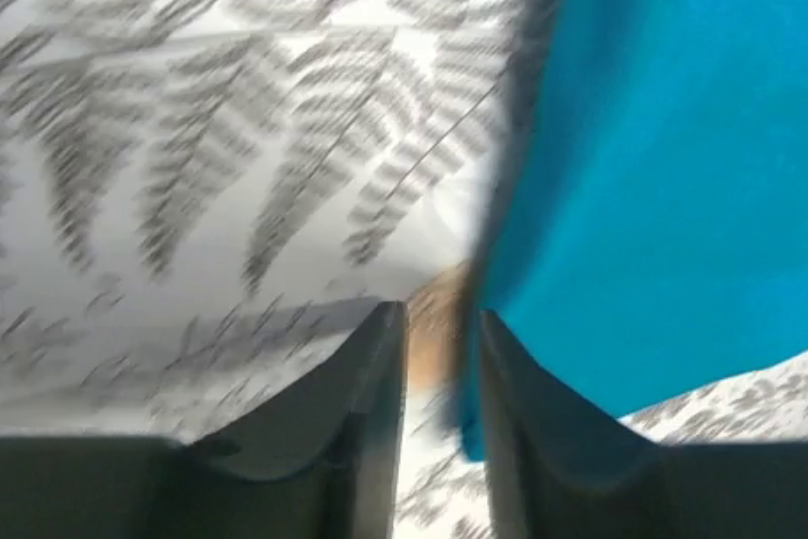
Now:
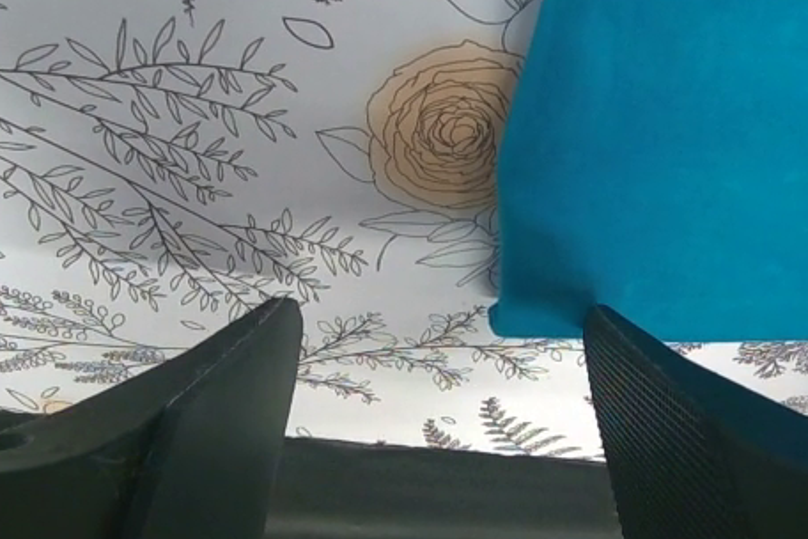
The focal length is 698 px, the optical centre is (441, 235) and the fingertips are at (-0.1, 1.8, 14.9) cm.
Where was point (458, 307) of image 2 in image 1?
[442, 455]
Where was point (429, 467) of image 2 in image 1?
out of view
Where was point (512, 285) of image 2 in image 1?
[477, 417]
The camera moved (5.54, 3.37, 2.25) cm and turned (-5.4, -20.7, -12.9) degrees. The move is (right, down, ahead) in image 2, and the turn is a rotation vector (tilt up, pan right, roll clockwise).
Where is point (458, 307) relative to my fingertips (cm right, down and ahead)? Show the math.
Same point in image 1: (442, 455)
Lens distortion: small
Corrected for the turn = (442, 455) rotated by (5.4, 20.7, 12.9) degrees = (655, 418)
Shift in x = 655 - 458 = 197 px
Pixels from centre = 655 - 441 = 214 px
Depth = (focal length * move right - pixels from centre * move ahead) / shift = (698 * 5.54 - 214 * 2.25) / 197 = (3866.92 - 481.5) / 197 = 3385.42 / 197 = 17.2 cm
Right of the camera = (x - centre x) * depth / focal length = (458 - 441) * 17.2 / 698 = 0.4 cm
Down from the camera = (y - centre y) * depth / focal length = (307 - 235) * 17.2 / 698 = 1.8 cm
From the fingertips = (right, down, depth) - fingertips = (0.4, 1.8, 17.2) - (-0.1, 1.8, 14.9) = (0.5, 0.0, 2.3) cm
Between the fingers? maybe
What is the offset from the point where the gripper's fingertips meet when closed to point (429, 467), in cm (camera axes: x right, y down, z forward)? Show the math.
Same point in image 1: out of view, so can't triangulate
Estimated depth ~ 22.4 cm
Right of the camera = (x - centre x) * depth / focal length = (429 - 441) * 22.4 / 698 = -0.4 cm
Down from the camera = (y - centre y) * depth / focal length = (467 - 235) * 22.4 / 698 = 7.4 cm
From the fingertips = (right, down, depth) - fingertips = (-0.4, 7.4, 22.4) - (-0.1, 1.8, 14.9) = (-0.3, 5.6, 7.5) cm
Between the fingers? no
